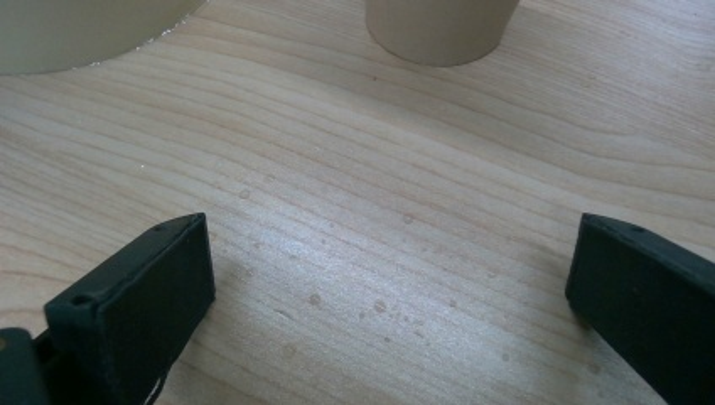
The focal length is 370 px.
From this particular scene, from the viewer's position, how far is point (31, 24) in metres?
0.124

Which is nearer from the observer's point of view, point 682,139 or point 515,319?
point 515,319

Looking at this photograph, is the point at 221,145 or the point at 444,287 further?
the point at 221,145

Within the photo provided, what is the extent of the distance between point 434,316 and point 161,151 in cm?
9.8

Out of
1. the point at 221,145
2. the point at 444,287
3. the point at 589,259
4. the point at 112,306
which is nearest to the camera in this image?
the point at 112,306

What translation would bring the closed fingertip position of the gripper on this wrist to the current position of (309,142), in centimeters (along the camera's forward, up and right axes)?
(0.7, 2.6, -2.4)

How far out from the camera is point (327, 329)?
0.307 ft

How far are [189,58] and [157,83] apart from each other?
15mm

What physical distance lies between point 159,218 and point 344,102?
0.229 feet

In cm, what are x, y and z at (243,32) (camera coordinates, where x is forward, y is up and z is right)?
(14.3, 6.6, -4.4)

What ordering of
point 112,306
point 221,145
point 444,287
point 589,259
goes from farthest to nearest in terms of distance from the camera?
point 221,145 > point 444,287 > point 589,259 > point 112,306

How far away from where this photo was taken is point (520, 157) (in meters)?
0.117

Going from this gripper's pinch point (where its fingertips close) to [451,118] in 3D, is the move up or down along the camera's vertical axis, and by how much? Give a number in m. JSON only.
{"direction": "up", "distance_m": 0.035}

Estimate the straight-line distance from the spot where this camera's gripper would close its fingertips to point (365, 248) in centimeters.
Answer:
1.3

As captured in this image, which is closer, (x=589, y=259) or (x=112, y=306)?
(x=112, y=306)

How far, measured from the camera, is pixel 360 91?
0.423 feet

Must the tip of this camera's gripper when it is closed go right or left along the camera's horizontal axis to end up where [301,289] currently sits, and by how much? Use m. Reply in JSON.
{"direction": "left", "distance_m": 0.024}

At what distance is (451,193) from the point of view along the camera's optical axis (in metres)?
0.111

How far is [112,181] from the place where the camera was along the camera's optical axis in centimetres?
11.3

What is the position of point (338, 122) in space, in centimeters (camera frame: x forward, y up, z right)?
(12.3, 2.7, -0.6)

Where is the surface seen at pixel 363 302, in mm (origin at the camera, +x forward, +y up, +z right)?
(97, -26, 2)

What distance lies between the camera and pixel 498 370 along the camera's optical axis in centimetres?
8.9

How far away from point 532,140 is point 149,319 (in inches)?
4.59

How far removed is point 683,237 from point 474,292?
0.213 ft

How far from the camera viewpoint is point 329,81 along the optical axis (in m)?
0.131

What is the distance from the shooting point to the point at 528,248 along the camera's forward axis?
10.3cm

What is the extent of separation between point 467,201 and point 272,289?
0.203ft
